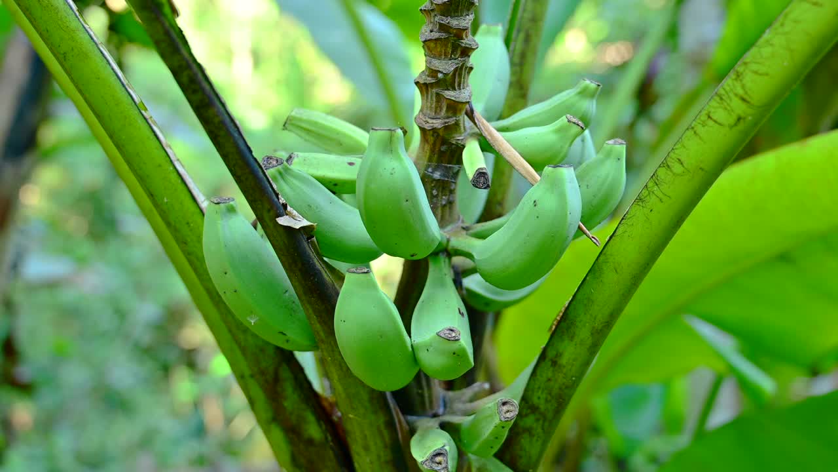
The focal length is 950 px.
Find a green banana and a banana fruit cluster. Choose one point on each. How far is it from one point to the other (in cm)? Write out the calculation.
Green banana: pixel (253, 278), depth ≈ 50.2 cm
Banana fruit cluster: pixel (404, 227), depth ≈ 49.0 cm
Gap across the image ≈ 8.4 cm
Depth gap = 50.2 - 49.0 = 1.2 cm
Straight-line distance = sqrt(gap across the image^2 + depth gap^2) = sqrt(8.4^2 + 1.2^2) = 8.5 cm
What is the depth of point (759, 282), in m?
0.72
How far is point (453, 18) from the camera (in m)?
0.49
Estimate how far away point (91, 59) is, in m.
0.50
